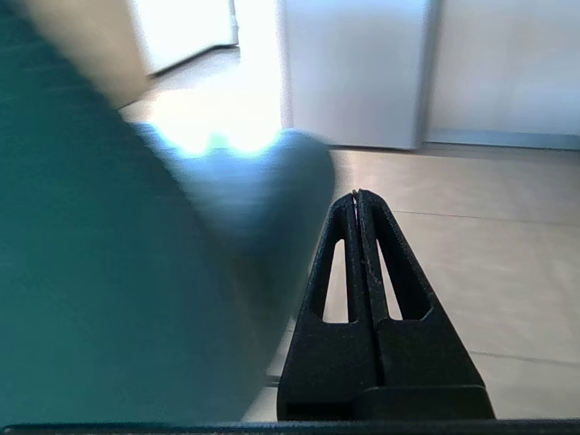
What is the distance between the camera and the spot at pixel (x=505, y=78)? -> The spot at pixel (x=505, y=78) has a depth from the camera of 5.2 feet.
What's the depth to the spot at pixel (x=492, y=289)? -> The camera is separated from the spot at pixel (x=492, y=289) by 3.5 feet.
Calculate the distance from the spot at pixel (x=505, y=78) to the spot at pixel (x=404, y=99). -> The Euclidean distance from the spot at pixel (x=505, y=78) to the spot at pixel (x=404, y=99) measures 1.4 feet.
How far away from the viewer does the spot at pixel (x=404, y=99) sit? -> In camera coordinates, the spot at pixel (x=404, y=99) has a depth of 5.5 feet.
I'd like to know which is nearer the camera: the spot at pixel (x=414, y=83) or the spot at pixel (x=453, y=292). -> Weighing the spot at pixel (x=414, y=83) against the spot at pixel (x=453, y=292) for camera distance, the nearer is the spot at pixel (x=453, y=292).
Compute the depth of the spot at pixel (x=310, y=24) in camera coordinates. -> The distance from the camera to the spot at pixel (x=310, y=24) is 5.4 feet.
What is the distance between the camera and the spot at pixel (x=302, y=28)? -> Looking through the camera, the spot at pixel (x=302, y=28) is about 5.5 feet away.
